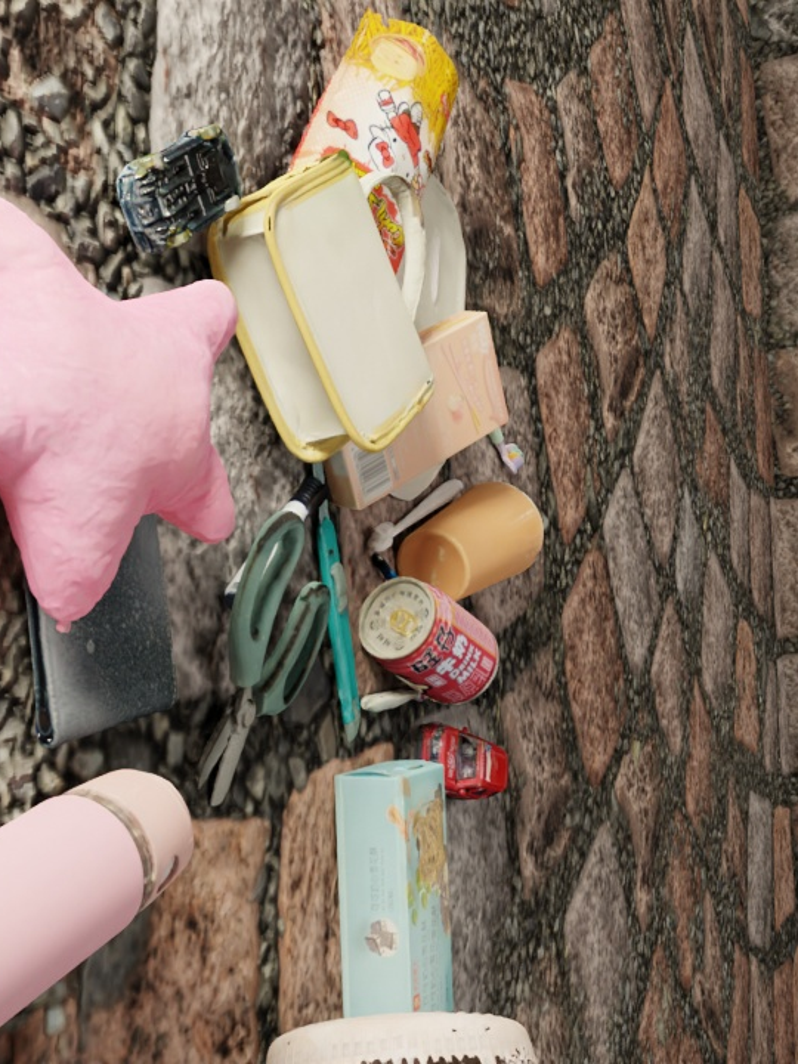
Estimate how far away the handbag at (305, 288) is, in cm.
83.5
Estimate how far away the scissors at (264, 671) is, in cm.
78.7
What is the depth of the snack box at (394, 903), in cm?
89.9
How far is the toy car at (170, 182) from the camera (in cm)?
72.5
